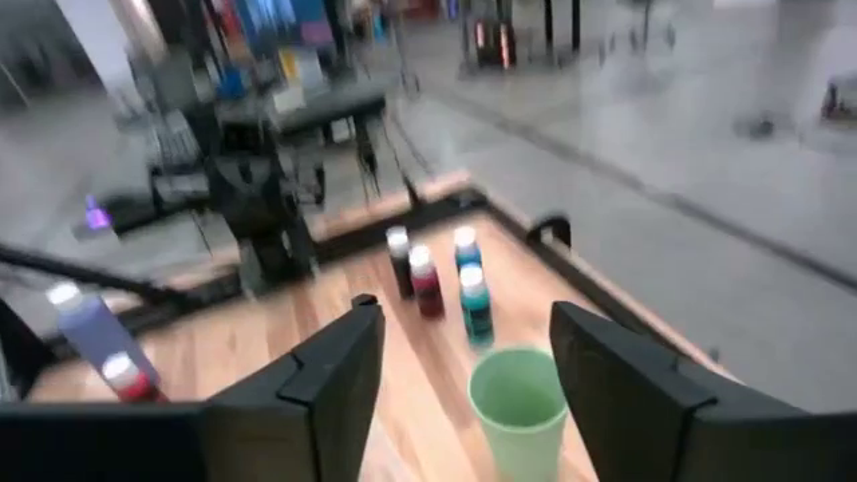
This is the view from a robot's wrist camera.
[request] How does the arm need to move the fingertips, in the gripper frame, to reach the pale green cup located at (516, 395)? Use cm.
[reply] 6.7 to the right / 20.6 down / 21.8 forward
[request] How far ahead of your fingertips is the blue paint bottle located at (474, 288), counting only the way the gripper faces? Use cm.
[reply] 33.5
[request] Should the jaws be shifted right to match up with the blue paint bottle located at (474, 288)? (Y/N)
[reply] Y
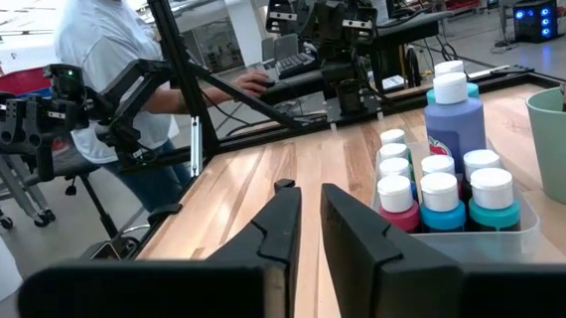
[request] How far ahead of your fingertips is the green cup located at (564, 129), counting only the way the gripper faces? Use cm.
[reply] 18.9
[request] Should the jaws be shifted right to match up with the green cup located at (564, 129)? (Y/N)
[reply] Y
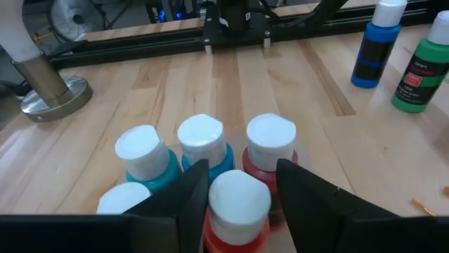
[request] How far ahead of your fingertips is the bottle located at (382, 27), counting only the way the gripper faces? Use cm.
[reply] 17.6
[request] Should the jaws be shifted right to match up with the white cap located at (142, 154)? (Y/N)
[reply] N
